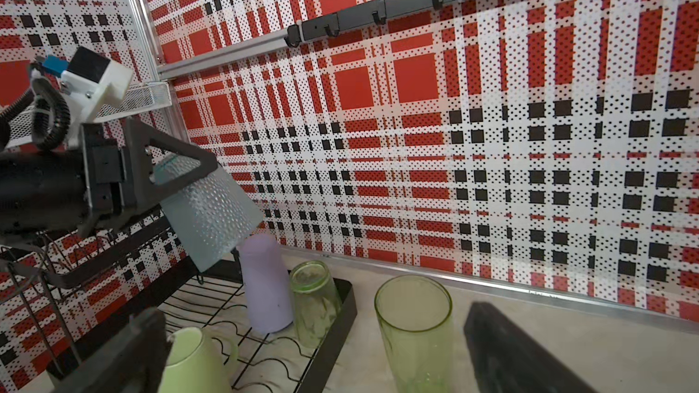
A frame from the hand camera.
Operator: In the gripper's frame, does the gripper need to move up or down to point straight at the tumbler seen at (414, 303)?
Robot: Down
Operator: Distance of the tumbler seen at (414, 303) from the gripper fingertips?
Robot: Roughly 333 millimeters
